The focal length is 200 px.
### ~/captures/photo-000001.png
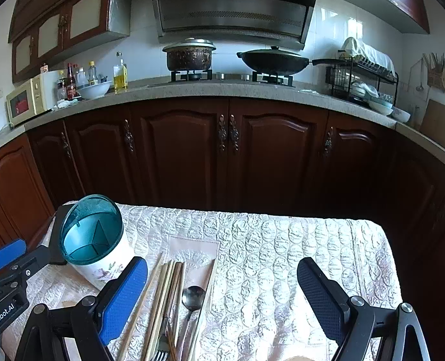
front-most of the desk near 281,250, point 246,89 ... the desk near 281,250
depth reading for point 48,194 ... 38 inches
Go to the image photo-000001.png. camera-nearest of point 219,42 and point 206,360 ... point 206,360
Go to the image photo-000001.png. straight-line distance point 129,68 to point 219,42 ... 24 inches
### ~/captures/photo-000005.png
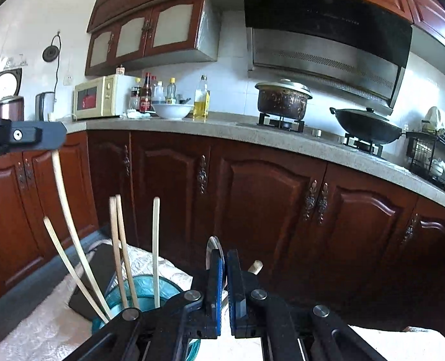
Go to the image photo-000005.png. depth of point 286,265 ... 29 inches
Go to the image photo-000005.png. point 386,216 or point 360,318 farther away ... point 360,318
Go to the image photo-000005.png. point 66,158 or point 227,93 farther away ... point 227,93
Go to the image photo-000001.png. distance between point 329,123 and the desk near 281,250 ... 24 inches
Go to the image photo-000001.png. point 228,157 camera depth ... 32 inches
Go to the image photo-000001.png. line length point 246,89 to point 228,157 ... 11 inches
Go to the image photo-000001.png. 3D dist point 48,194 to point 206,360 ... 55 inches
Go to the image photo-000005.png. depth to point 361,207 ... 22 inches
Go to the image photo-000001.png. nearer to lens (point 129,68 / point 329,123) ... point 329,123
